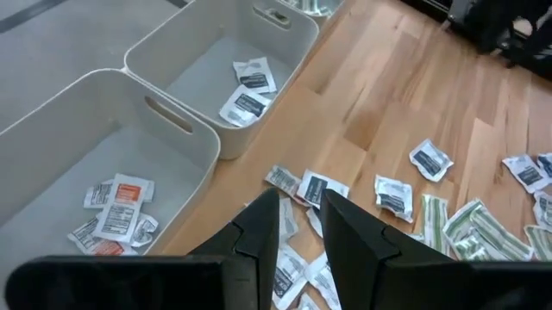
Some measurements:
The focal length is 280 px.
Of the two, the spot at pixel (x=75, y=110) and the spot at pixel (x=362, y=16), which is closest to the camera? The spot at pixel (x=75, y=110) is closer to the camera.
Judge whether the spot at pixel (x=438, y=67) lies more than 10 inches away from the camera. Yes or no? yes
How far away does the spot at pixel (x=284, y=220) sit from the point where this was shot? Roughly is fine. Somewhere near 12 inches.
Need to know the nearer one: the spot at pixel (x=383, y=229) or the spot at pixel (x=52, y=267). The spot at pixel (x=52, y=267), it seems.
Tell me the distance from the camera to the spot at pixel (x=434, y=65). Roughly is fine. It's roughly 19 inches from the lens.
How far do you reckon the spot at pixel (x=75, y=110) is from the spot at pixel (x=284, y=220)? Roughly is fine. That's roughly 9 inches.
